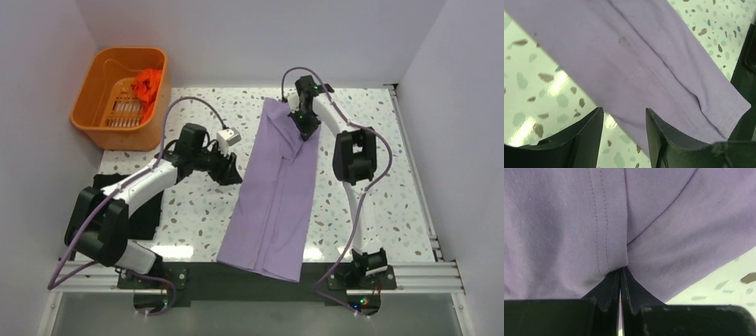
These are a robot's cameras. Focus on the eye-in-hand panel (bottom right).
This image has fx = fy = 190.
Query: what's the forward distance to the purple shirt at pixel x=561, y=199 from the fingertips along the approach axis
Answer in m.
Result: 0.011 m.
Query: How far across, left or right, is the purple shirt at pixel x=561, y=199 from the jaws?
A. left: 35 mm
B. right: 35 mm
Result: A
